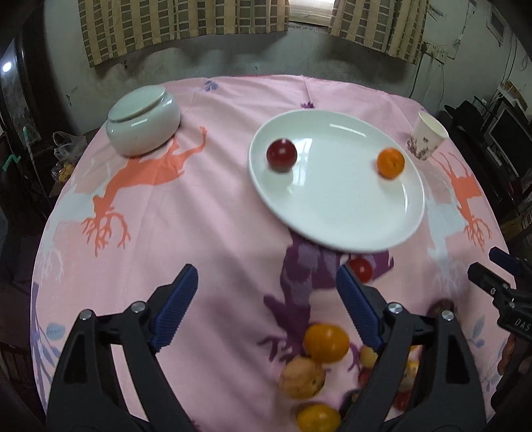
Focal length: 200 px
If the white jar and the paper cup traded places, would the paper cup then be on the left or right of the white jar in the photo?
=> left
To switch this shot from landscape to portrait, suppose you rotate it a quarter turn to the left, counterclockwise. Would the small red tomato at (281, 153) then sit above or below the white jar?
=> above
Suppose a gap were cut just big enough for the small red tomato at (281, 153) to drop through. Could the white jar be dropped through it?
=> no
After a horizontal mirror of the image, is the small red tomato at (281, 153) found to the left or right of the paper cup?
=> right
